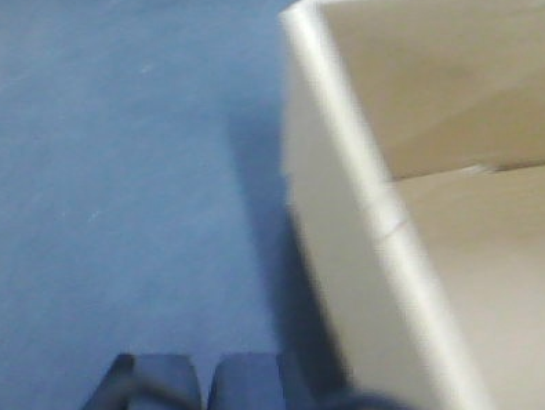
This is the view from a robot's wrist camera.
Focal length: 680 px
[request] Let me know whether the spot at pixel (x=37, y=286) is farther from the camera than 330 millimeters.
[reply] Yes
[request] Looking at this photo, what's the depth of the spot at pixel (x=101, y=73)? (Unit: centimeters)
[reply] I'd say 68.2 centimeters.
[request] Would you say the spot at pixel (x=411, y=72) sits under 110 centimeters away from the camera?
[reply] Yes
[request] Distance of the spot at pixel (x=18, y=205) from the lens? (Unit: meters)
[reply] The depth is 0.566 meters.
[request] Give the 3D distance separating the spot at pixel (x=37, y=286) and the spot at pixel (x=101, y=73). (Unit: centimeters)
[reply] approx 26.0 centimeters
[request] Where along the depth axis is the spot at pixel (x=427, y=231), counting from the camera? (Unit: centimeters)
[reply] Around 52.1 centimeters.
